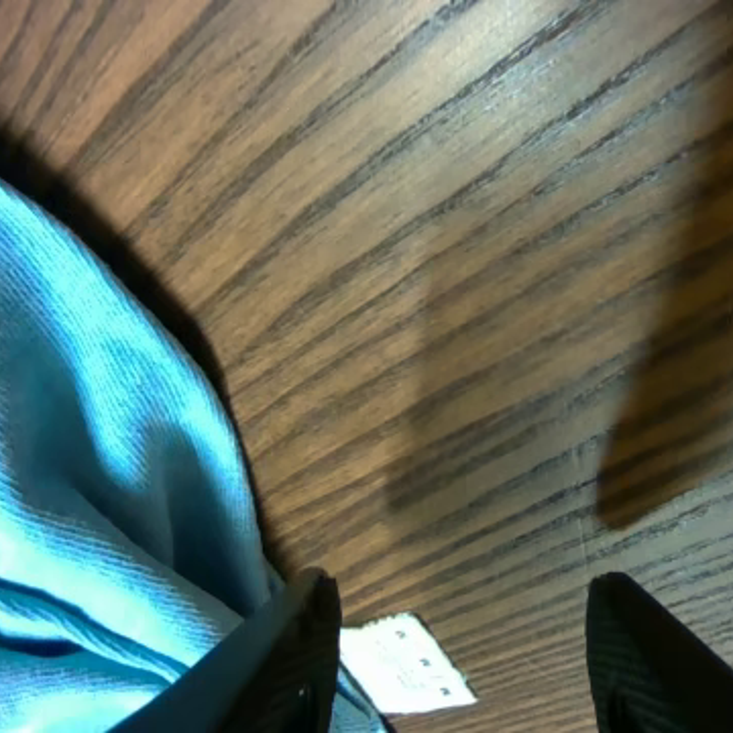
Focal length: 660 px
1. In the tool frame, where vertically is the small white tag compared with the gripper's line of pointing? I need it in cm. Round it. Just the number. Positive means down.
+4
2. How far do the arm's fingertips sit from the blue cloth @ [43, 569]? I need it in cm. Round it. Just the number.
6
3. How far off is the small white tag from whoever took this picture? I need it in cm. Round it. Just the number.
13
4. Which way should the end effector shift to line up with the small white tag, left or right?
left
